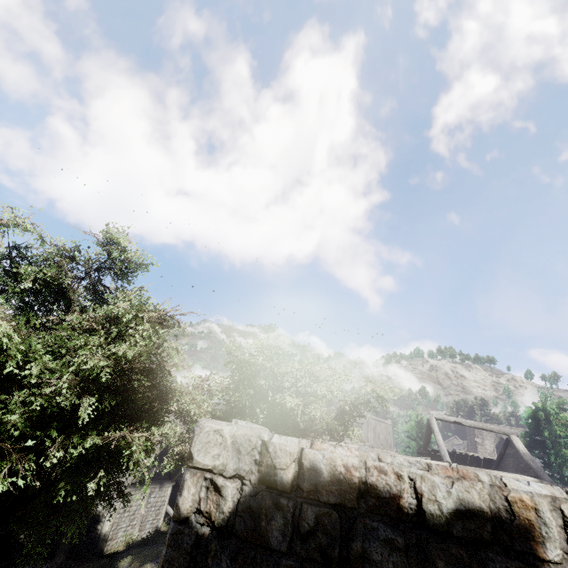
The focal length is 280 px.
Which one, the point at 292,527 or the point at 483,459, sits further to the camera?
the point at 483,459

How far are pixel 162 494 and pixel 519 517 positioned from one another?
24.6 meters

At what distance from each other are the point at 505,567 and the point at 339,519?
1.18 meters

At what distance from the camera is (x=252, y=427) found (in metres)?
3.89

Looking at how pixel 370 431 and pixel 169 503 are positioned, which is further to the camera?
pixel 370 431

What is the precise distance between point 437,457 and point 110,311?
84.5 ft

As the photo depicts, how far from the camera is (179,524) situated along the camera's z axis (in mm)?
2658

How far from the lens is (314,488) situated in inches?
101

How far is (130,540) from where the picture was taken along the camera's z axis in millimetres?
17469

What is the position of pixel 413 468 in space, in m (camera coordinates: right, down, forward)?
(1.12, 1.60, 2.47)

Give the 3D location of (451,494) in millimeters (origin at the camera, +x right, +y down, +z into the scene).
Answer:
(1366, 1721, 2318)

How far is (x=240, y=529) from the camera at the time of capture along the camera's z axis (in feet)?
8.30

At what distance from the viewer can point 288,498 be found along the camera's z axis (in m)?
2.56

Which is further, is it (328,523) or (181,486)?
(181,486)

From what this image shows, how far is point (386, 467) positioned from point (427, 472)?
1.08ft

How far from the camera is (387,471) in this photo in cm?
249

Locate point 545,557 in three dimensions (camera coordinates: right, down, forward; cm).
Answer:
(187, 195, 203)

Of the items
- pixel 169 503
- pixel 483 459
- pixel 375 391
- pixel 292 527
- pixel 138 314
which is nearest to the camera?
pixel 292 527

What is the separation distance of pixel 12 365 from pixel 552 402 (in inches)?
1663

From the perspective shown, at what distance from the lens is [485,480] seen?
2326mm

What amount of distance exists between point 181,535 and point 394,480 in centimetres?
200

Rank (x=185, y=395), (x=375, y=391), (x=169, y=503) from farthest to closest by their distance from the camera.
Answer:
1. (x=169, y=503)
2. (x=375, y=391)
3. (x=185, y=395)

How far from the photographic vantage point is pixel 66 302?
598 centimetres
